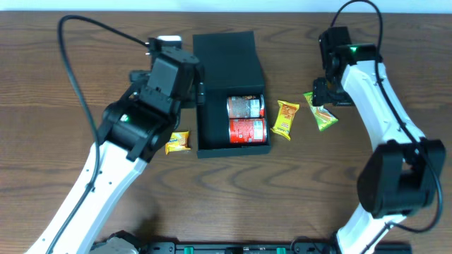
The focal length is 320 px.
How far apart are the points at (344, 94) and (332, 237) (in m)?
0.317
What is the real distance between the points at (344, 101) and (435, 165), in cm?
31.7
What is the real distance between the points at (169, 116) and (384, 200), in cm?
34.0
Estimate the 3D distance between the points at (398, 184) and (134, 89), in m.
0.465
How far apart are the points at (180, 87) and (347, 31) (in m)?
0.398
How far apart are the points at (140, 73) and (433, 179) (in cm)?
49.6
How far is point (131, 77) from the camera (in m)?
0.587
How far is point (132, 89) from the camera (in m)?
0.598
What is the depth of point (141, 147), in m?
0.409
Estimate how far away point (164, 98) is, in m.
0.453
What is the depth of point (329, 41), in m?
0.679
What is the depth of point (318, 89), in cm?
77.5
